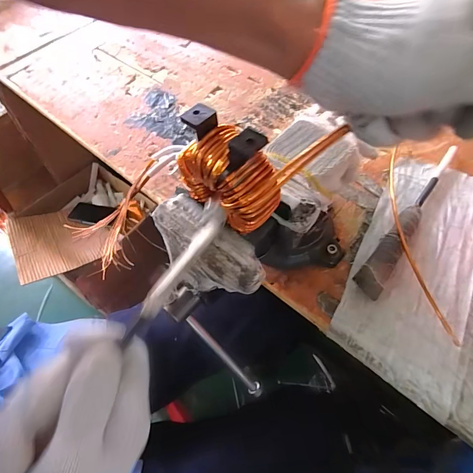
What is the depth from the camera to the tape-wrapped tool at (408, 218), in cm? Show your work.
Edges: (452, 146), (363, 293)
Physical size across the view ≈ 20.0 cm
Size in pixels = √((452 - 363)² + (293 - 146)²) = 172 px
Focal length ≈ 340 px
Depth = focal length · physical size / size in pixels = 340 · 20.0 / 172 = 39.5 cm
